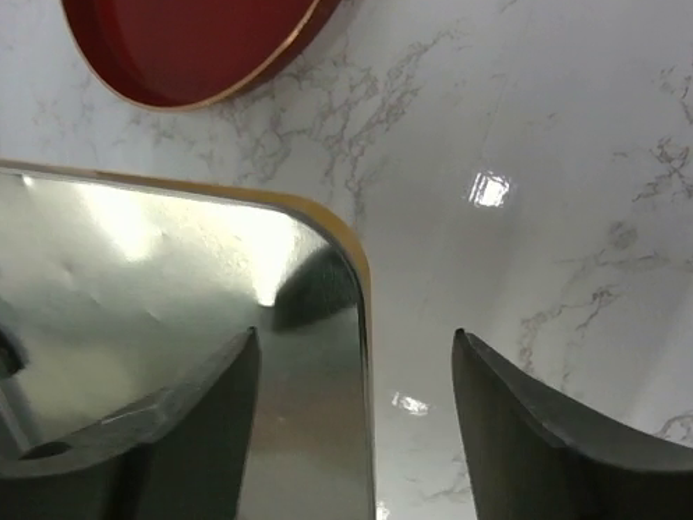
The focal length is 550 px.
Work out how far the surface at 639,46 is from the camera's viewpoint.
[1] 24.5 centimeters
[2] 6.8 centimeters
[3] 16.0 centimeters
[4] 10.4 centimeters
[1] 24.5 centimeters
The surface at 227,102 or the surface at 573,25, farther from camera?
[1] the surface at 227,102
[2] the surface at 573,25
[1] the surface at 227,102
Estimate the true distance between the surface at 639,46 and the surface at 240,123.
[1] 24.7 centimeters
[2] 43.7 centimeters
[1] 24.7 centimeters
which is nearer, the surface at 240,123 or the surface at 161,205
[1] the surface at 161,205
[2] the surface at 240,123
[1] the surface at 161,205
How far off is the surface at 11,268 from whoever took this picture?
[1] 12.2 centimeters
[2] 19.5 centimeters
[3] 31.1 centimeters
[2] 19.5 centimeters
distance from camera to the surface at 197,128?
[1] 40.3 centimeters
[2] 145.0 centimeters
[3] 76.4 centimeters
[1] 40.3 centimeters
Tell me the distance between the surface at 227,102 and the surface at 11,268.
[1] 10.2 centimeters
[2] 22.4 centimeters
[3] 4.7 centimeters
[2] 22.4 centimeters
